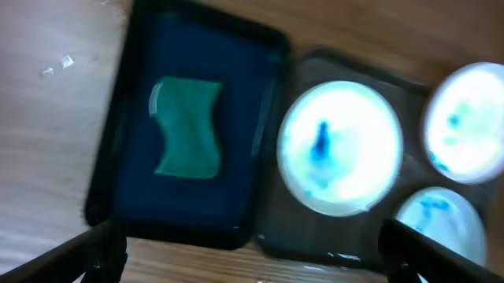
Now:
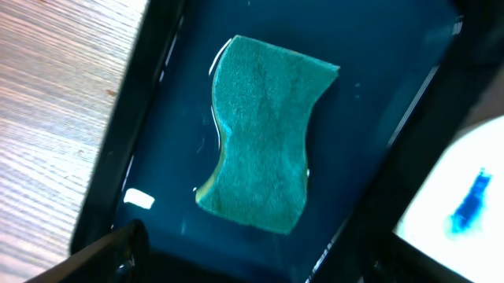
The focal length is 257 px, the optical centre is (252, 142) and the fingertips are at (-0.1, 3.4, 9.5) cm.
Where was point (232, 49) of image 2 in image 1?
[162, 84]
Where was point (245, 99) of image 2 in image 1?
[173, 109]
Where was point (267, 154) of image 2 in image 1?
[191, 135]
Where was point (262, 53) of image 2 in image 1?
[177, 83]
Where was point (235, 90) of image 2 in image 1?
[167, 105]
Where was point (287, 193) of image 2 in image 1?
[206, 155]
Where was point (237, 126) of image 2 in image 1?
[171, 123]
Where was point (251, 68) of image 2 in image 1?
[173, 92]
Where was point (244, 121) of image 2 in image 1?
[174, 120]
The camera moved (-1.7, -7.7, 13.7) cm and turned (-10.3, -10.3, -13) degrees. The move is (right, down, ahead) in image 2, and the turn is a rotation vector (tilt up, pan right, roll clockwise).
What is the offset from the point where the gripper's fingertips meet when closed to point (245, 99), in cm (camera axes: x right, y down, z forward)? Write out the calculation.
Match in image 1: (173, 109)
Lens distortion: small
Corrected for the turn = (173, 109) rotated by (10.3, 10.3, 13) degrees = (233, 51)
Disparity in y = 51 − 99 = -48 px
Pixels from centre = 51 − 142 = -91 px
Depth = (focal length × move down − pixels from centre × move ahead) ÷ disparity = (257 × (-7.7) − (-91) × 13.7) ÷ (-48) = (-1978.9 − (-1246.7)) ÷ (-48) = -732.2 ÷ (-48) = 15.3 cm
Right of the camera = (x − centre x) × depth ÷ focal length = (245 − 252) × 15.3 ÷ 257 = -0.4 cm
Down from the camera = (y − centre y) × depth ÷ focal length = (99 − 142) × 15.3 ÷ 257 = -2.6 cm
From the fingertips = (right, down, depth) − fingertips = (-0.4, -2.6, 15.3) − (-0.1, 3.4, 9.5) = (-0.3, -6.0, 5.8) cm
If I closed now, would that point be between the fingertips? no
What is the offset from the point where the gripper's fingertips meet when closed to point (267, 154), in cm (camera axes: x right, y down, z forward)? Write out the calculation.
Match in image 1: (191, 135)
Lens distortion: small
Corrected for the turn = (191, 135) rotated by (10.3, 10.3, 13) degrees = (245, 81)
Disparity in y = 81 − 154 = -73 px
Pixels from centre = 81 − 142 = -61 px
Depth = (focal length × move down − pixels from centre × move ahead) ÷ disparity = (257 × (-7.7) − (-61) × 13.7) ÷ (-73) = (-1978.9 − (-835.7)) ÷ (-73) = -1143.2 ÷ (-73) = 15.7 cm
Right of the camera = (x − centre x) × depth ÷ focal length = (267 − 252) × 15.7 ÷ 257 = 0.9 cm
Down from the camera = (y − centre y) × depth ÷ focal length = (154 − 142) × 15.7 ÷ 257 = 0.7 cm
From the fingertips = (right, down, depth) − fingertips = (0.9, 0.7, 15.7) − (-0.1, 3.4, 9.5) = (1.0, -2.7, 6.2) cm
If I closed now, would that point be between the fingertips? no
